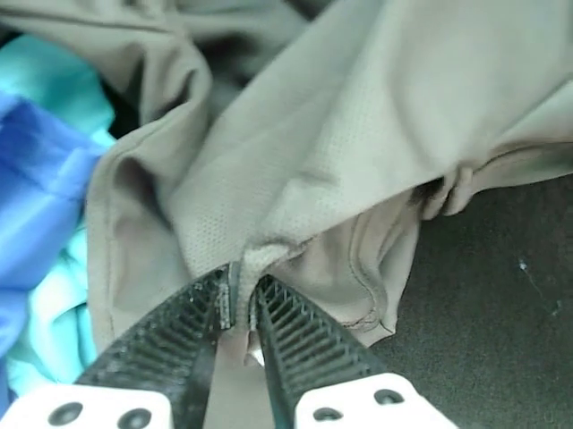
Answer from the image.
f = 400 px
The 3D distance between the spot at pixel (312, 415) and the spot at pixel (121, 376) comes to 40 millimetres.
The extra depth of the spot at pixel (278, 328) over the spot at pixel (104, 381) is 21 millimetres.
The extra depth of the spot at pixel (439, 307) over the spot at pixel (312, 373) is 129 millimetres.
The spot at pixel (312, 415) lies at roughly 77 millimetres from the camera.
